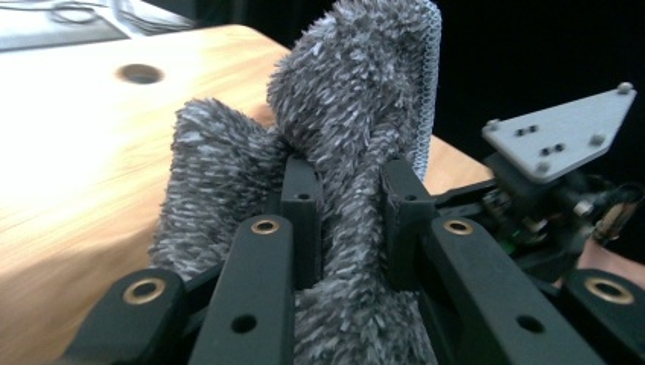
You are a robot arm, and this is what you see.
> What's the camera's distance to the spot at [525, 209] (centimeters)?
approx. 18.0 cm
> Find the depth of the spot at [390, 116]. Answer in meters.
approx. 0.109 m
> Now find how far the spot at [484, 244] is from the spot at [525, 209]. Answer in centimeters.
approx. 13.5 cm
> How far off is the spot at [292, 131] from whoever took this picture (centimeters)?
approx. 10.3 cm
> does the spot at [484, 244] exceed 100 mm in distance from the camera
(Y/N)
N
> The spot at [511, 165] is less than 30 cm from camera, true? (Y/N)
Y
